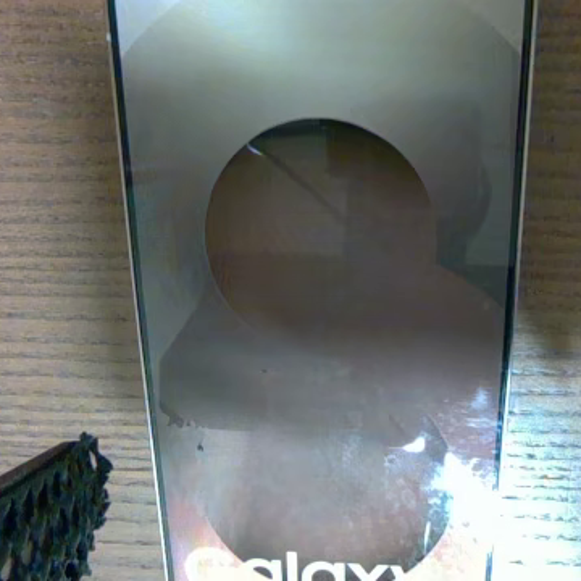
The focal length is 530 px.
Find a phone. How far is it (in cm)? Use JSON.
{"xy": [321, 115], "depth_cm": 10.4}
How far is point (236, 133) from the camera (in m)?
0.11
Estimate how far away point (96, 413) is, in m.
0.12
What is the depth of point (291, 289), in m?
0.11
